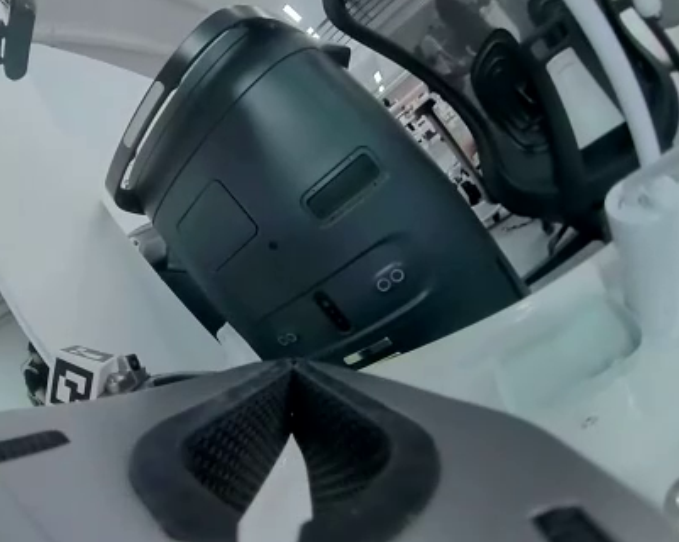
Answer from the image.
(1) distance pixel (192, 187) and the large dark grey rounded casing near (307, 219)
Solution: 22.0 cm
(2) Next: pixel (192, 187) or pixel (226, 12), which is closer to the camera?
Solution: pixel (226, 12)
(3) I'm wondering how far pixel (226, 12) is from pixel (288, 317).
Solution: 51.0 cm
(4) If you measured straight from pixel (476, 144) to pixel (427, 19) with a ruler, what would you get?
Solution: 28.1 cm
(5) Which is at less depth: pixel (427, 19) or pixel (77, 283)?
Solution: pixel (77, 283)
